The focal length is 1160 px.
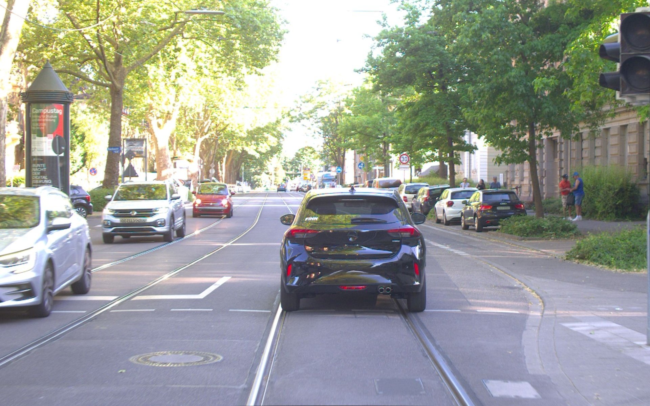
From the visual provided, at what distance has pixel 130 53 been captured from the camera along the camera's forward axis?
193ft

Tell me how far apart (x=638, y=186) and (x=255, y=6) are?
2085 centimetres

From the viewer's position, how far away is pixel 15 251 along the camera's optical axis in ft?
41.4

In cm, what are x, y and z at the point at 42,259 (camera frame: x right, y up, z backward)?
(-311, -67, -1286)

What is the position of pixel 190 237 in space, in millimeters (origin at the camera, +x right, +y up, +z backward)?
(-3428, -984, -30043)

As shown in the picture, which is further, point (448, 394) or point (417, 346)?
point (417, 346)

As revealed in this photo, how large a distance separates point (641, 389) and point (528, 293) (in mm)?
7554

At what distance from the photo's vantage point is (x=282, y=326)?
1211 cm

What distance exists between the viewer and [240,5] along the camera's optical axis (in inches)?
2058

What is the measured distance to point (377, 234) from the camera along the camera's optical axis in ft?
41.5

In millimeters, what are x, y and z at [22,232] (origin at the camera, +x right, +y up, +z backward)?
(-3405, -380, -13133)

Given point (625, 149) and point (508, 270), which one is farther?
point (625, 149)

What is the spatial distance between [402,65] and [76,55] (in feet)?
59.1

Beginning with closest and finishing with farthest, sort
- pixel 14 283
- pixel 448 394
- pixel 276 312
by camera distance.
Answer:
pixel 448 394
pixel 14 283
pixel 276 312

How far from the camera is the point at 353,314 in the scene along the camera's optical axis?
1317cm

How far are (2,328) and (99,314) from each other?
61.2 inches

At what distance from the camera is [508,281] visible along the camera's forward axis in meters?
18.0

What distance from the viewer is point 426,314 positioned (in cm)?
1310

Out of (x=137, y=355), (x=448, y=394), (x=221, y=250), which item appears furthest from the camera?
(x=221, y=250)

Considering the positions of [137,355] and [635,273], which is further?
[635,273]

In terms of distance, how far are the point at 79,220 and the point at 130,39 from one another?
46.2m

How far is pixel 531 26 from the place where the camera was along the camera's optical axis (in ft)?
109

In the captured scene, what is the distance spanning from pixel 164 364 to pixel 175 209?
19764 millimetres
